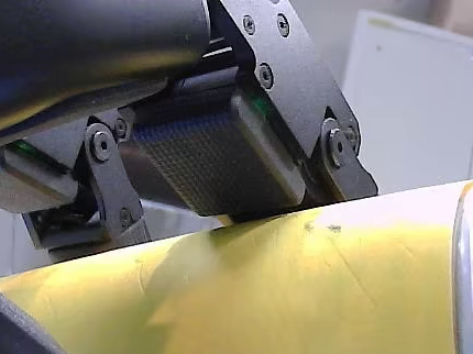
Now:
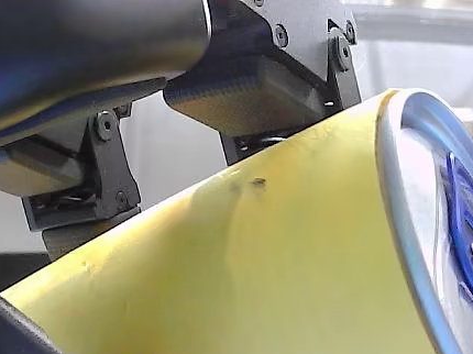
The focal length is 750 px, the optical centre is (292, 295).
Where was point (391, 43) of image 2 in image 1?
out of view
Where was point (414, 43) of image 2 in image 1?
out of view
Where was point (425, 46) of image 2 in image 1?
out of view
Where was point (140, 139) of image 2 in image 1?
out of view
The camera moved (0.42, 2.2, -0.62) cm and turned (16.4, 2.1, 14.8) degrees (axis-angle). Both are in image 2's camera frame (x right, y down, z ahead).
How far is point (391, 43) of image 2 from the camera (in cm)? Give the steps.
Same point in image 1: out of view, so can't triangulate
Depth by eye ≈ 326.2 cm
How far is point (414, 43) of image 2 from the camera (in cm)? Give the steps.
Same point in image 1: out of view, so can't triangulate
Depth by eye ≈ 326.7 cm
